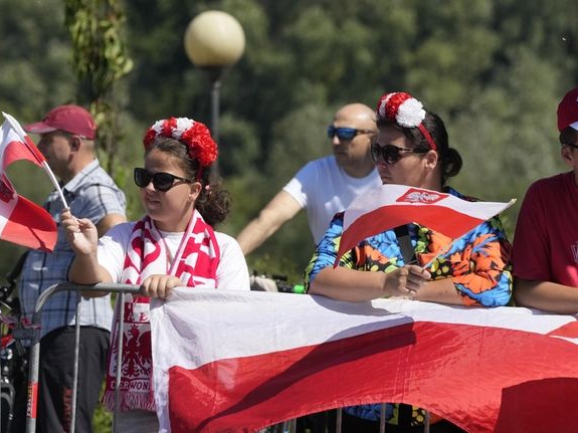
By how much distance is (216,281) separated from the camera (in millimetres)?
11599

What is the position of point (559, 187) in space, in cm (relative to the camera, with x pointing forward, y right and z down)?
(1119, 111, -12)

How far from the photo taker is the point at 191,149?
11506mm

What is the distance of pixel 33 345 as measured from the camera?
11.8m

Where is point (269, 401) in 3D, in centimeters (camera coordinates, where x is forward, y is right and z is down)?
(1078, -8, 73)

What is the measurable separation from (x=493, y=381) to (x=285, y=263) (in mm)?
10999

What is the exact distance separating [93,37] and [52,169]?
24.9ft

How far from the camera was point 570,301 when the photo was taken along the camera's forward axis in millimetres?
10869

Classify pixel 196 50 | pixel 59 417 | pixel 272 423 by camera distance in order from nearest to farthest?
1. pixel 272 423
2. pixel 59 417
3. pixel 196 50

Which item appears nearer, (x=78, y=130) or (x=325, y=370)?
(x=325, y=370)

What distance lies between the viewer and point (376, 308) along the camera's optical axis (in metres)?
11.2

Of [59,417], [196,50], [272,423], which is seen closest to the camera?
[272,423]

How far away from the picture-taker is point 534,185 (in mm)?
11277

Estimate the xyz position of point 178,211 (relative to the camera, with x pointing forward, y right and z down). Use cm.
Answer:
(1147, -46, -2)

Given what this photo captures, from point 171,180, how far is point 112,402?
0.96m

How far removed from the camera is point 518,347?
10895 millimetres

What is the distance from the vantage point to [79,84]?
23.3 meters

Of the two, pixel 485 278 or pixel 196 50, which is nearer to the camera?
pixel 485 278

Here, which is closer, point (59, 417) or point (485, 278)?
point (485, 278)

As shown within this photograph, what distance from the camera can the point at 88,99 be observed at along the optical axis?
23070 millimetres

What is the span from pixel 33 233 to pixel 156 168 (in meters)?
0.76

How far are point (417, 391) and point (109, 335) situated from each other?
3.82 m

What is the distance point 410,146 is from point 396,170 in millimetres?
114
